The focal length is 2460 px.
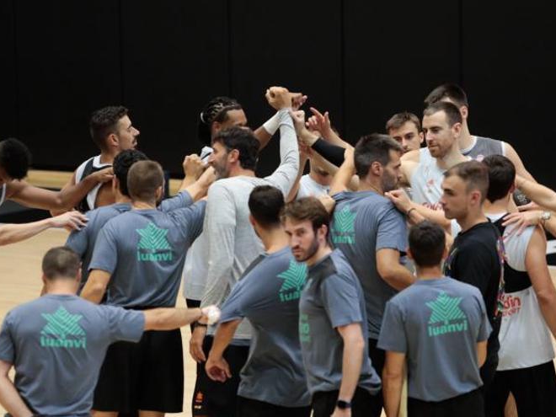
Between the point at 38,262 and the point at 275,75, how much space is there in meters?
6.40

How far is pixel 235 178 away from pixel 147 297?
0.78 m

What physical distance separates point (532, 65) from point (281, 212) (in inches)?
640

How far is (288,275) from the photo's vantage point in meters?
10.4

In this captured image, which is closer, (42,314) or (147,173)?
(42,314)

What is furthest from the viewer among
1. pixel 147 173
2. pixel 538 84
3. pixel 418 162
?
pixel 538 84

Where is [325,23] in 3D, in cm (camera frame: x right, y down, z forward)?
(55, -216, 2868)

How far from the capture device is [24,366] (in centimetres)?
953

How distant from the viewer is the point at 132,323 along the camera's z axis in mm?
9927

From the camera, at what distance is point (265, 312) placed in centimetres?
1042

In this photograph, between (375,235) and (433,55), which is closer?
(375,235)

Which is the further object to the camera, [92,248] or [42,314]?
[92,248]

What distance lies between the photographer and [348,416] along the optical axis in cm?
971

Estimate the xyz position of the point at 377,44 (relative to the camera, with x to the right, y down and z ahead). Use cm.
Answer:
(114, -188, 2815)

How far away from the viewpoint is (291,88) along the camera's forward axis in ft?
96.8

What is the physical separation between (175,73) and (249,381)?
20306 millimetres

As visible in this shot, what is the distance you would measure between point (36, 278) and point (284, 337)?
39.8 feet

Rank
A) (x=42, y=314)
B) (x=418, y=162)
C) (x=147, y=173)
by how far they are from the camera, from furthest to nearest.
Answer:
(x=418, y=162) > (x=147, y=173) > (x=42, y=314)

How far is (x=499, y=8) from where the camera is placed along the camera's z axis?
87.0 ft

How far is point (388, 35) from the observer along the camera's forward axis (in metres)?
28.0

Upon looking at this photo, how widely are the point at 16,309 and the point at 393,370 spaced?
1.56 meters

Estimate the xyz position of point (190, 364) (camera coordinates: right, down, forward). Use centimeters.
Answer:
(-61, 109, 1729)

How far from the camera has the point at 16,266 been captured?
928 inches
